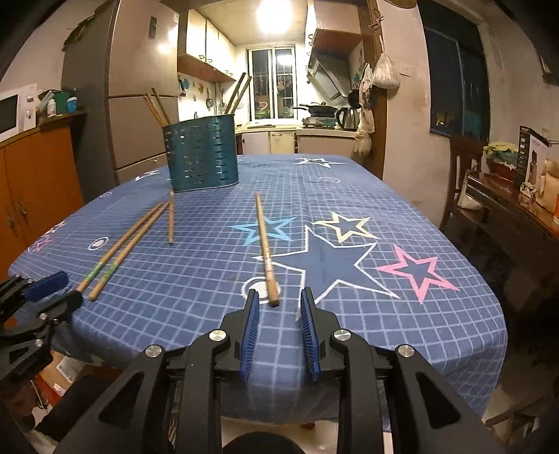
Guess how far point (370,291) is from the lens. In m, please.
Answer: 0.144 meters.
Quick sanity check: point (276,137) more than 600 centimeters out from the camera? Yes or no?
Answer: No.
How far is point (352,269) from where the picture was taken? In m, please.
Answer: 0.168 meters.
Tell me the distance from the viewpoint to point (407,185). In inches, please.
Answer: 51.1 inches.
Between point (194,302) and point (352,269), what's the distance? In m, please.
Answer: 0.126 meters.
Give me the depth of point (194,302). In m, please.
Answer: 0.142 meters.
